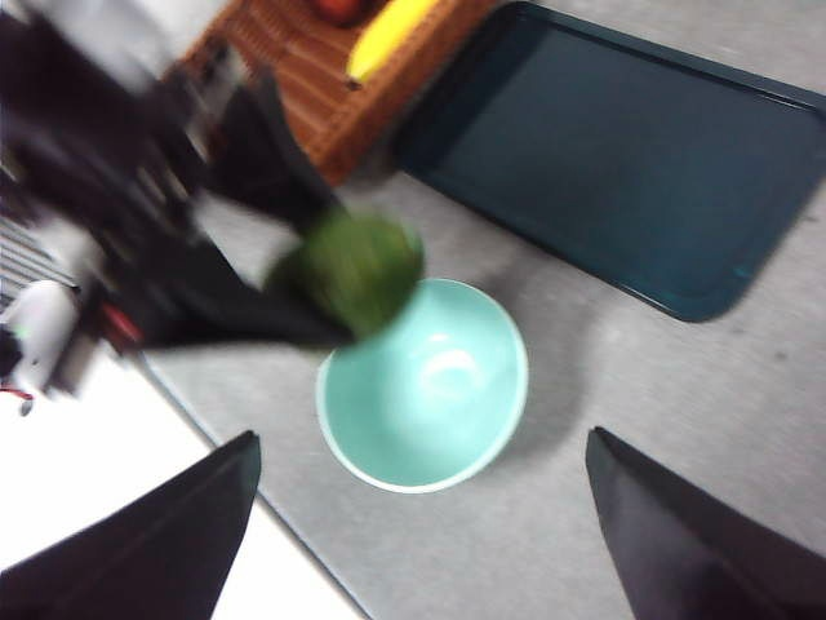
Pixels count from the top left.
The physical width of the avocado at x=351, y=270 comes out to 4.7 cm.
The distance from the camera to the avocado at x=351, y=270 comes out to 21.9 cm.
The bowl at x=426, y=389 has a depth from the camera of 37.3 cm.
